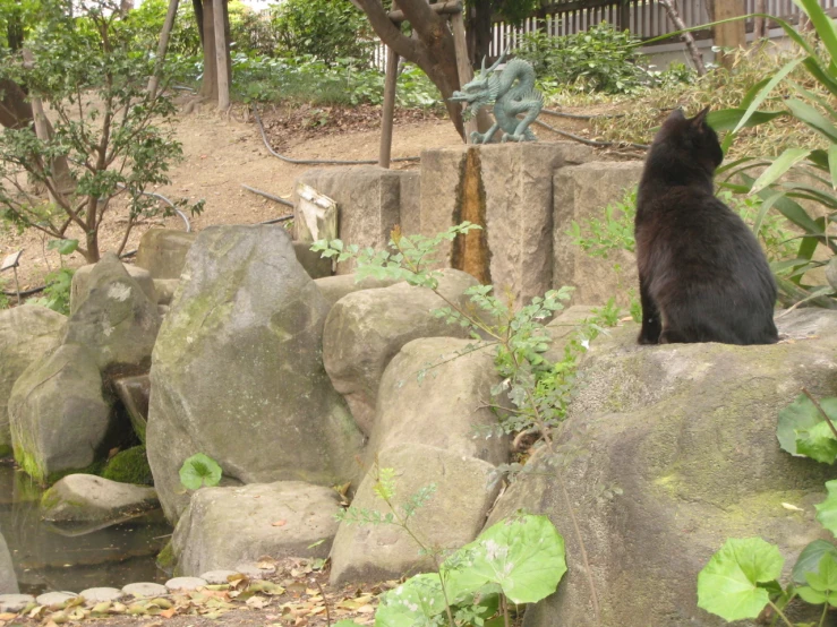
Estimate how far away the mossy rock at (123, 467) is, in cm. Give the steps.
Edges: (101, 473), (151, 473)
Physical size ~ 36.4 cm
Size in pixels = 151 - 101 = 50 px
Focal length ~ 970 px
Depth = focal length * physical size / size in pixels = 970 * 36.4 / 50 = 706.2 cm
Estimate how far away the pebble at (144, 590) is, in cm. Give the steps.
Edges: (121, 591), (166, 588)
Physical size ~ 20.3 cm
Size in pixels = sqrt((166 - 121)**2 + (591 - 588)**2) = 45 px
Depth = focal length * physical size / size in pixels = 970 * 20.3 / 45 = 437.6 cm
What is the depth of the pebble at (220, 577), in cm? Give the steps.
Edges: (200, 576), (234, 576)
Physical size ~ 15.4 cm
Size in pixels = 234 - 200 = 34 px
Depth = focal length * physical size / size in pixels = 970 * 15.4 / 34 = 439.4 cm
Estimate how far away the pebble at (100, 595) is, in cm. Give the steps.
Edges: (80, 597), (120, 590)
Physical size ~ 18.0 cm
Size in pixels = sqrt((120 - 80)**2 + (597 - 590)**2) = 41 px
Depth = focal length * physical size / size in pixels = 970 * 18.0 / 41 = 425.9 cm
